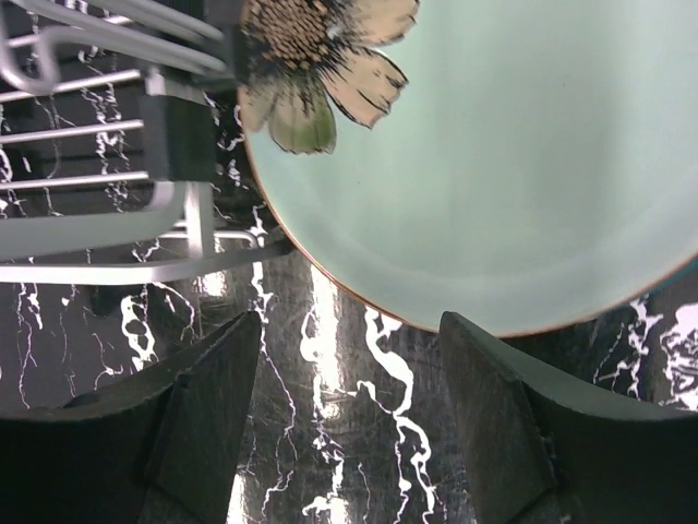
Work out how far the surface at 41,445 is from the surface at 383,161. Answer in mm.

Straight-line distance, the surface at 41,445 to the surface at 383,161: 159 millimetres.

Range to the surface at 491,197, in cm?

The surface at 491,197 sits 17.4 centimetres from the camera.

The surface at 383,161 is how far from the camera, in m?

The estimated depth of the surface at 383,161 from the camera is 0.184 metres.

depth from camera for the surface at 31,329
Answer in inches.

The surface at 31,329 is at a depth of 12.3 inches.

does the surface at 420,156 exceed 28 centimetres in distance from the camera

No

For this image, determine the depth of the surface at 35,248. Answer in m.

In camera coordinates, the surface at 35,248 has a depth of 0.109 metres.

